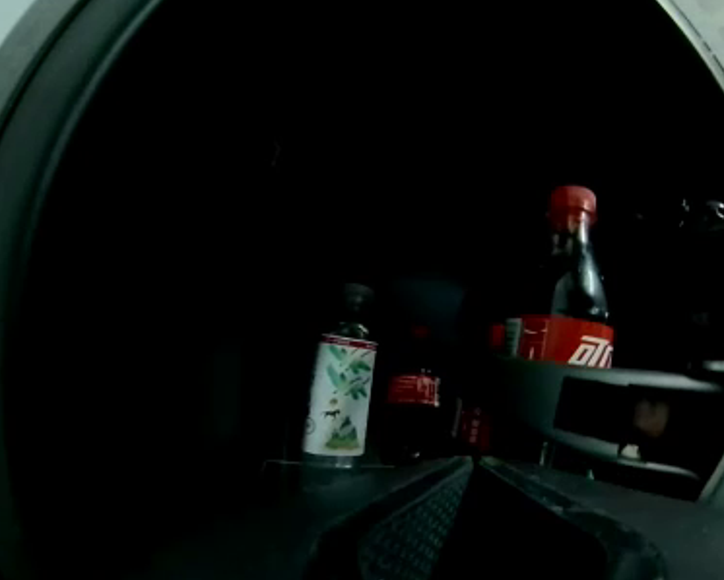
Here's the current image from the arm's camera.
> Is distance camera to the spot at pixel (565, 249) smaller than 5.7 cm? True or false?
False.
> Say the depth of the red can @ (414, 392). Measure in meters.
~0.276 m.
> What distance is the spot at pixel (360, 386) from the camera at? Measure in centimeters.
~26.7 cm.
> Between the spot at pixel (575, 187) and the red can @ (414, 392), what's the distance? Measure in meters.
~0.229 m.
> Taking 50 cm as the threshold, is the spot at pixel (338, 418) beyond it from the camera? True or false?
False.
